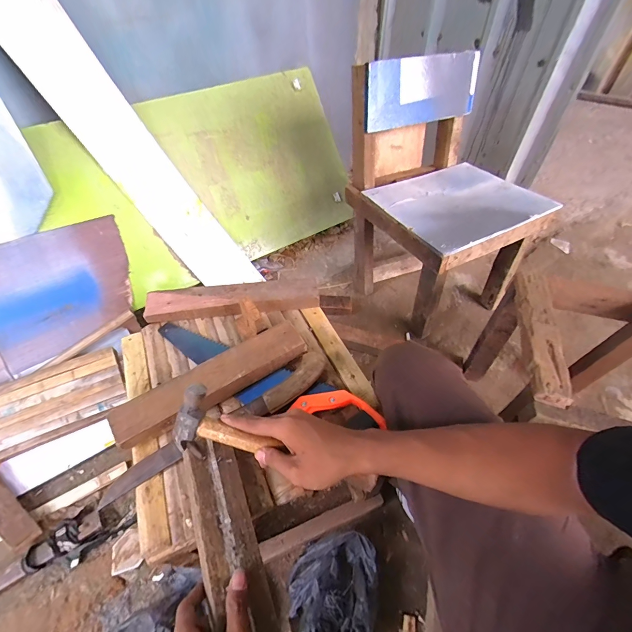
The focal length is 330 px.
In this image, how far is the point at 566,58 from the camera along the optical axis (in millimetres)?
906

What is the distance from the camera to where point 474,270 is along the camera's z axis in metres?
1.448

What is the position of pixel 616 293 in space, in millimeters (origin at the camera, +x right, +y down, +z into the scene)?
(741, -57, 820)

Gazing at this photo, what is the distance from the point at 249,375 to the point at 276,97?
1155 millimetres

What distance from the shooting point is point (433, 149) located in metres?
1.138

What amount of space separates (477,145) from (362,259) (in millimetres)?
769

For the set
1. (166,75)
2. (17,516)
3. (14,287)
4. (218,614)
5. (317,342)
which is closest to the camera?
(218,614)

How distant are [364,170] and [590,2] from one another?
601 millimetres

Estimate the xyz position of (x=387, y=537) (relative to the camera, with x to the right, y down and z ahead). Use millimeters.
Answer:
(170, 524, 787)

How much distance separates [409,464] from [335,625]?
1.817ft

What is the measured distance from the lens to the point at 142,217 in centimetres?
110.6

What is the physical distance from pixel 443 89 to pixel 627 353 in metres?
0.877

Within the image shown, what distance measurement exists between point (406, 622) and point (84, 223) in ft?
4.425

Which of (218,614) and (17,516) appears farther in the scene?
(17,516)

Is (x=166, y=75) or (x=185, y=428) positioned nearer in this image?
(x=185, y=428)

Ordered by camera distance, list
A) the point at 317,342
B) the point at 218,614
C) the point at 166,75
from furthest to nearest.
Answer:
the point at 166,75
the point at 317,342
the point at 218,614

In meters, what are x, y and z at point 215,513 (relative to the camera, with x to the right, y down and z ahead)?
(-0.118, 0.232, 0.392)

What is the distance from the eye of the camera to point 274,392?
0.504 metres

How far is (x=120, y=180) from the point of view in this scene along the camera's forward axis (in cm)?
105.5

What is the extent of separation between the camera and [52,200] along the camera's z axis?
989 mm

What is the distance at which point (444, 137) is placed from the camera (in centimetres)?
109.0

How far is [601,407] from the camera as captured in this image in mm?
1054
